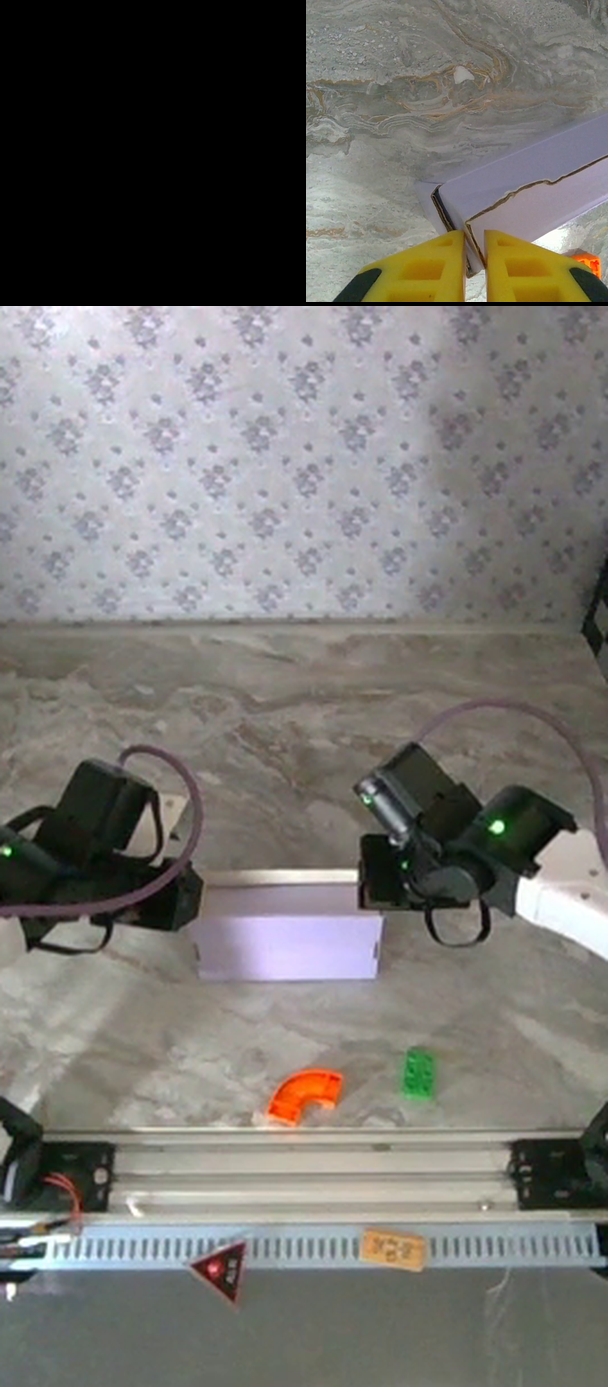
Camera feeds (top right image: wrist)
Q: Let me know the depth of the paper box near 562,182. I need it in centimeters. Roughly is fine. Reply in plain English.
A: About 11 cm.
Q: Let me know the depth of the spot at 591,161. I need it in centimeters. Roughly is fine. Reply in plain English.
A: About 11 cm.
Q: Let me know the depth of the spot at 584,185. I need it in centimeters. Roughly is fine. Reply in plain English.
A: About 11 cm.
